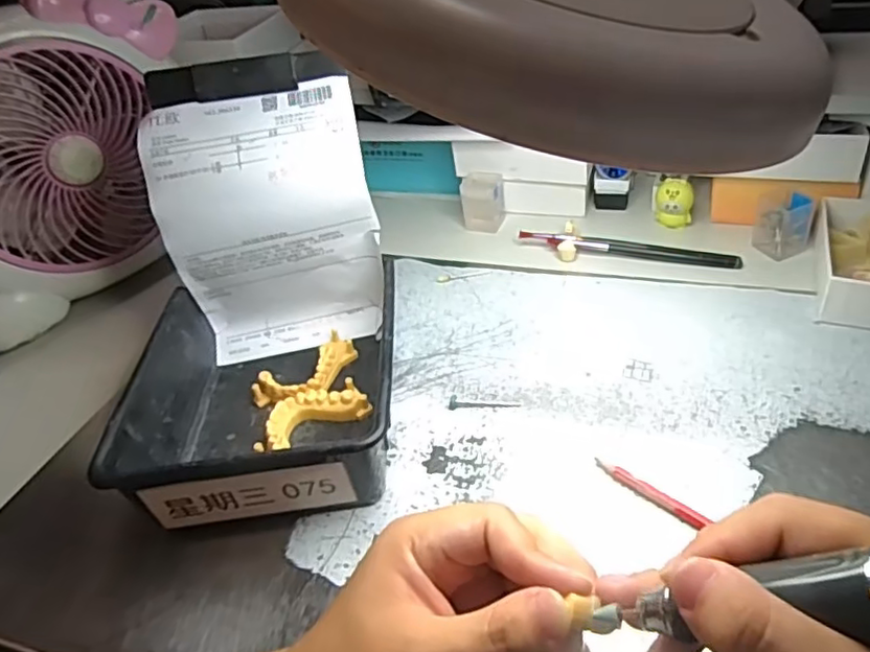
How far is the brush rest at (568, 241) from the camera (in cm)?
58.1
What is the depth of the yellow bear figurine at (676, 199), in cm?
59.1
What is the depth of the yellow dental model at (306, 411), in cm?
43.1
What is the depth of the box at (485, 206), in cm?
62.6
